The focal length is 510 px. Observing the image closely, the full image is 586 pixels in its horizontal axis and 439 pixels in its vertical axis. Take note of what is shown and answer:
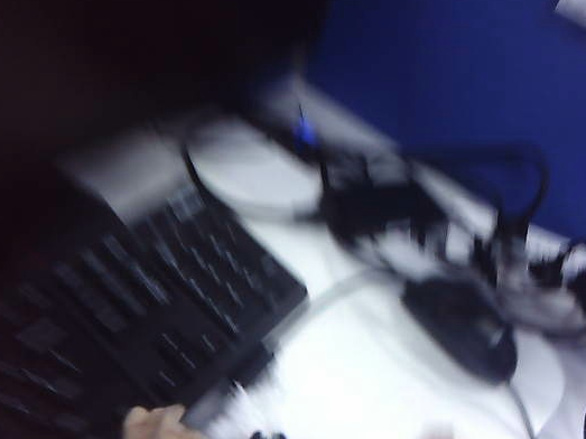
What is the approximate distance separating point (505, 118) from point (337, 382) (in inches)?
14.54

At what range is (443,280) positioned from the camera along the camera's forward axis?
44.0 cm

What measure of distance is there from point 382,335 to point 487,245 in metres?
0.186

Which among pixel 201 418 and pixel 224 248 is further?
pixel 224 248

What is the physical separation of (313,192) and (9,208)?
26.2cm

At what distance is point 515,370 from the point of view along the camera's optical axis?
0.404m

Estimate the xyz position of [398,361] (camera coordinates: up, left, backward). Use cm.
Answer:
(-11.6, -8.6, -40.9)

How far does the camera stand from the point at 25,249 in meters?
0.377

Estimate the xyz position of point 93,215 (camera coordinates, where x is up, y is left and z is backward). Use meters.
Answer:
(0.003, 0.161, -0.423)

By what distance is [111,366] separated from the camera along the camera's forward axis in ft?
1.122

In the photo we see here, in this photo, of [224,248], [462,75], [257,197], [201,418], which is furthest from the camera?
[462,75]

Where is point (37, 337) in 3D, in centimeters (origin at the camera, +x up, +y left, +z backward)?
(-7.7, 16.6, -33.9)

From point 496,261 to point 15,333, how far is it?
0.443m

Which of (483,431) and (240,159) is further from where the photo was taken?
(240,159)

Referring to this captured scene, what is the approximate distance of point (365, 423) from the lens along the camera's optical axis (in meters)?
0.373

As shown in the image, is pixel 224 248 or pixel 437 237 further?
pixel 437 237

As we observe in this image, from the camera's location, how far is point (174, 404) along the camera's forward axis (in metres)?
0.341

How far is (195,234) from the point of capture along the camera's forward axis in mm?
416

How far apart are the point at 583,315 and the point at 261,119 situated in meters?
0.399

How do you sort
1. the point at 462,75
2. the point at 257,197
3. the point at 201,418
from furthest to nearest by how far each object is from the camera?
the point at 462,75
the point at 257,197
the point at 201,418

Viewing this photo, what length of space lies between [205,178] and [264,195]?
59mm

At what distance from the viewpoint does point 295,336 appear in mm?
407

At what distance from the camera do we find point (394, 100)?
66.2 cm
